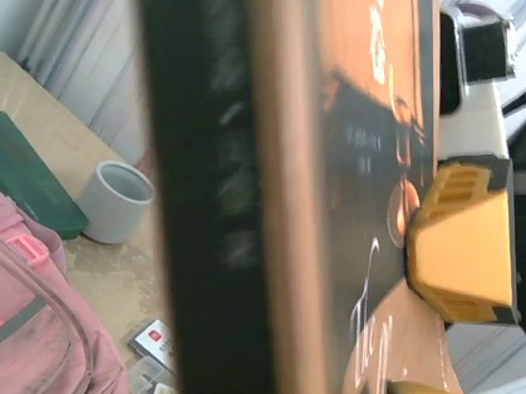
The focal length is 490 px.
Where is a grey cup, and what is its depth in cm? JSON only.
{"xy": [116, 197], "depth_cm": 56.0}
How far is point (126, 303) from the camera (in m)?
0.540
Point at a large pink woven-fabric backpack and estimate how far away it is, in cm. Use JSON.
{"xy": [24, 373], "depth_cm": 34.5}
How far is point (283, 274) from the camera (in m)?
0.047
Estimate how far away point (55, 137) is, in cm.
69.1
